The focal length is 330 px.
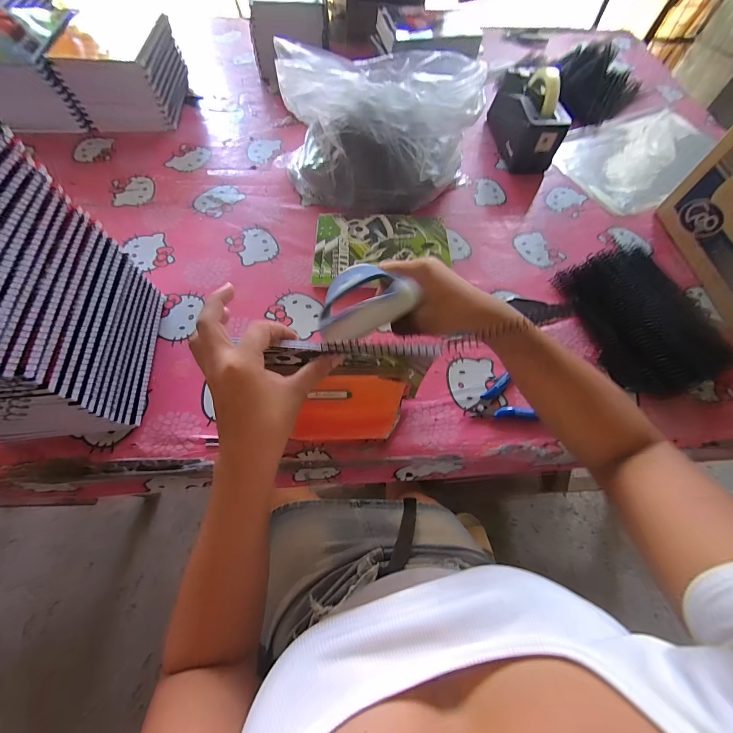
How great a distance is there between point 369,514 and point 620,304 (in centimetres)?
51.5

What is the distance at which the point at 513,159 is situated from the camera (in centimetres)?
63.9

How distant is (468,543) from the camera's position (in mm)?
565

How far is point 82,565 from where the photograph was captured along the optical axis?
1.077 metres

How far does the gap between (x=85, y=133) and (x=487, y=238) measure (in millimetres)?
810

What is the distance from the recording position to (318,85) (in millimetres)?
501

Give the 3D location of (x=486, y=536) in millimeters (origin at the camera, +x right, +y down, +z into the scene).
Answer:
(389, 550, 1082)

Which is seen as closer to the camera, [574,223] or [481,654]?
[481,654]

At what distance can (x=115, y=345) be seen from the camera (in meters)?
0.375

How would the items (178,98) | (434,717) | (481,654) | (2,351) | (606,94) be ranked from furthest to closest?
(606,94), (178,98), (2,351), (481,654), (434,717)

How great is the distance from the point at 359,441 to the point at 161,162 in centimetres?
65.1

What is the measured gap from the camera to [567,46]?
2.971ft

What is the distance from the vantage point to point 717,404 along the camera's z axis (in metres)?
0.441

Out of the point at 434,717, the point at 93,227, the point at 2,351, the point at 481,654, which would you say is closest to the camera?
the point at 434,717

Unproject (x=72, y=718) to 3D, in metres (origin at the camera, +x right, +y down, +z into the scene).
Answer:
(-0.871, 1.042, 0.988)

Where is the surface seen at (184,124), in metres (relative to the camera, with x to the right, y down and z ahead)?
(-0.376, -0.502, 0.692)

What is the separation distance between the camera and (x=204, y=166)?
0.629m

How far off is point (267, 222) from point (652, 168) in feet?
2.614

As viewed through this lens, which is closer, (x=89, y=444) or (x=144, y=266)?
(x=89, y=444)

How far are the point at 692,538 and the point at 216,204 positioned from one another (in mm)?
727

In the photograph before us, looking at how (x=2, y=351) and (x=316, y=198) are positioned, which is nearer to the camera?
(x=2, y=351)

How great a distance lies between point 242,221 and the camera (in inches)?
22.53

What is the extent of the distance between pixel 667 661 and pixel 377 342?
266mm
